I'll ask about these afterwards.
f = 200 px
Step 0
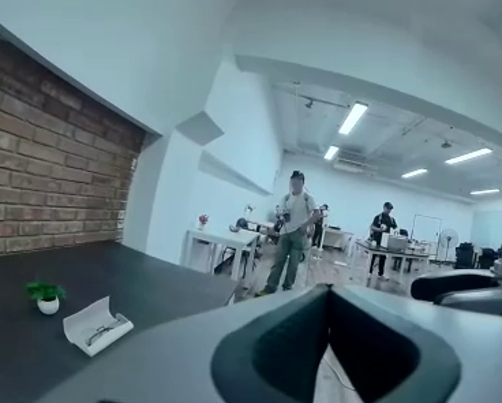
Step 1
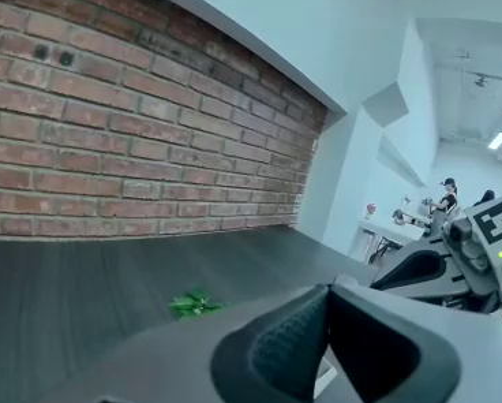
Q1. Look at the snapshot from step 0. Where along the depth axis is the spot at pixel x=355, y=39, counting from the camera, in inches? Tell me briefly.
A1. Somewhere near 42.7 inches.

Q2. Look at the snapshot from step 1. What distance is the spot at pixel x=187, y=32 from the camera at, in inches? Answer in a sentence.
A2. It's roughly 20.1 inches from the lens.

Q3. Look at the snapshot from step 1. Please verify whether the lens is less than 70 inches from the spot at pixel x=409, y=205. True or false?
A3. False

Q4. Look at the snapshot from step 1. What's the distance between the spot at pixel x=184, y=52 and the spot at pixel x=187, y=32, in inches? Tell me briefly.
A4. Around 2.4 inches, point to point.

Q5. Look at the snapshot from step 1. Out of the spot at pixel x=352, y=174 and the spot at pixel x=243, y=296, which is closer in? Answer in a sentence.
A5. The spot at pixel x=243, y=296 is in front.

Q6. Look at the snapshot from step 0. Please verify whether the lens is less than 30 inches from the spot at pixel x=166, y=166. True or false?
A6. False

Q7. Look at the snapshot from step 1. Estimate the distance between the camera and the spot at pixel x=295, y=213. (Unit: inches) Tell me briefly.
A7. Close to 43.6 inches.

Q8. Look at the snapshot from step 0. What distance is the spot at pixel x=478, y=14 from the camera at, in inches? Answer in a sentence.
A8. I'd say 28.4 inches.

